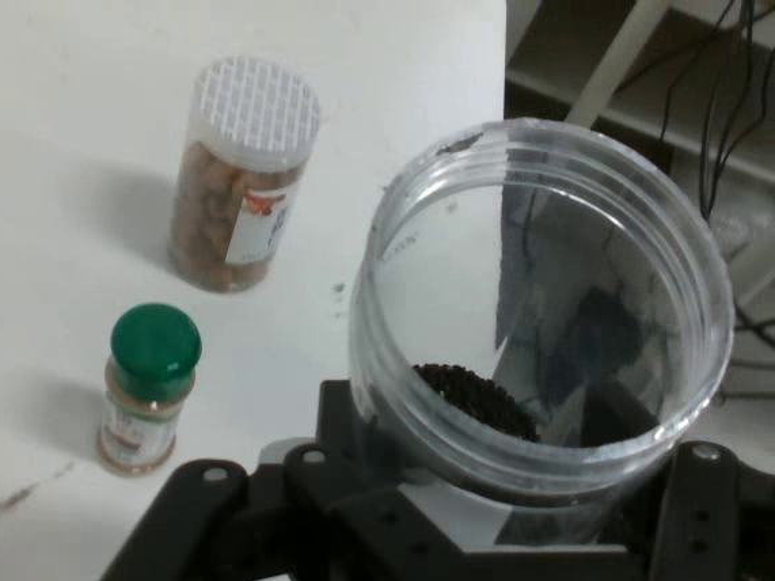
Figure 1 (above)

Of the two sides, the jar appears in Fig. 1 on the left.
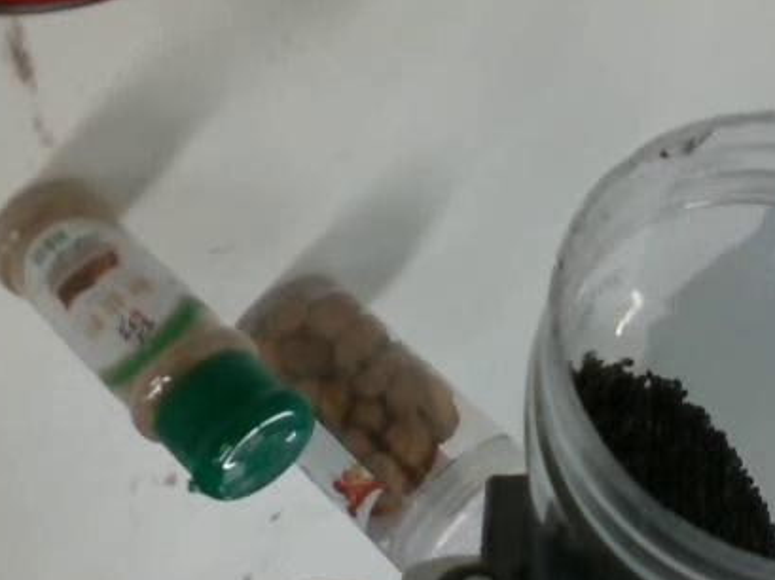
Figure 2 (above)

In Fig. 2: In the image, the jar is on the left.
